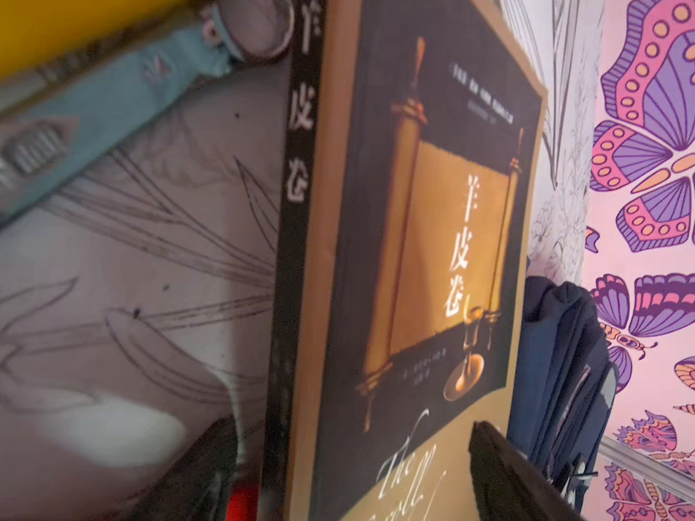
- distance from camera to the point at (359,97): 6.6 centimetres
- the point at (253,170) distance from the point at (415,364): 7.6 centimetres
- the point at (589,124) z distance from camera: 34.2 centimetres
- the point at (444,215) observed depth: 10.3 centimetres
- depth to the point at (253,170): 8.8 centimetres
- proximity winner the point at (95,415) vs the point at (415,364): The point at (95,415)
